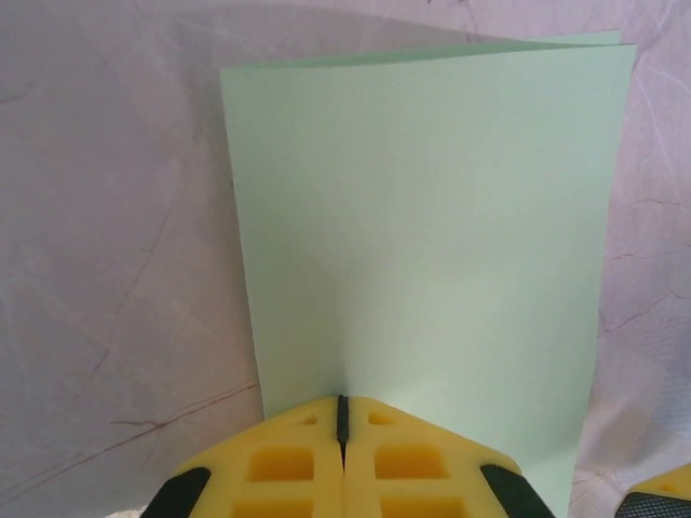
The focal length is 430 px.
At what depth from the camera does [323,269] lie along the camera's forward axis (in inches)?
3.10

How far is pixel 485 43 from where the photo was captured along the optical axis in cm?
7.9

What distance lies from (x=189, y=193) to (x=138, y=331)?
0.024 m

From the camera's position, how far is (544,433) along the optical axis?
0.140 m

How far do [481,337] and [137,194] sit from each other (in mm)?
84

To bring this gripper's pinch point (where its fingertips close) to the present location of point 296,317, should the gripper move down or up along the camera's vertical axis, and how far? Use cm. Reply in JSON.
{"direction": "up", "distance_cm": 2.4}

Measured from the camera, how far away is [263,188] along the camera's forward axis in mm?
69

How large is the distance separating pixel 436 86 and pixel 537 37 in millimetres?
27

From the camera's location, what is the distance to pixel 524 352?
0.386 ft

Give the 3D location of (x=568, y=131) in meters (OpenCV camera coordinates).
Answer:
(0.053, -0.030, 0.097)

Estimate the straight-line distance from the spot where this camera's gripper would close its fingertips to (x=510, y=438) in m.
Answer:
0.067

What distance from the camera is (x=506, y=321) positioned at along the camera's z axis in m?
0.109

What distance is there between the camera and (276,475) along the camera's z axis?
0.235 feet

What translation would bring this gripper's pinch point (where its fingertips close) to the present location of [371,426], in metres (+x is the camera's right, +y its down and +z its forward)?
(0.005, -0.006, -0.018)

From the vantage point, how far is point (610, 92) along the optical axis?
0.326 ft

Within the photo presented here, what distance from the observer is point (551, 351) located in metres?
0.125

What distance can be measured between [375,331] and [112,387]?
49 millimetres

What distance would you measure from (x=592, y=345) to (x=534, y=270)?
50mm

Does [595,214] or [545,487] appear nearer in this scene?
[595,214]

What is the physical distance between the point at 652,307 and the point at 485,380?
80mm

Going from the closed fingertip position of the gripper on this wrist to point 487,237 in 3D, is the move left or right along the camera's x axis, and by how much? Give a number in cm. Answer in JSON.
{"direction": "right", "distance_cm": 3.3}

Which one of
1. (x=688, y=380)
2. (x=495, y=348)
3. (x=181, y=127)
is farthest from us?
(x=688, y=380)

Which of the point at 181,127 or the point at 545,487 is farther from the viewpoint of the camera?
the point at 545,487

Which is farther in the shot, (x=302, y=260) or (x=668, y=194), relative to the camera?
(x=668, y=194)

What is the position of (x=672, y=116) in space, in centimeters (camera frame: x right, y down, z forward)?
(9.1, -3.9, 11.5)

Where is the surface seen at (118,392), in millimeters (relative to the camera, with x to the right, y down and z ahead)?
(-36, 22, 69)

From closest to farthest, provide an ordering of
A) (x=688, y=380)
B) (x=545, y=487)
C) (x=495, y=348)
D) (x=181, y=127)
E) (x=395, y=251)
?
(x=181, y=127) → (x=395, y=251) → (x=495, y=348) → (x=545, y=487) → (x=688, y=380)
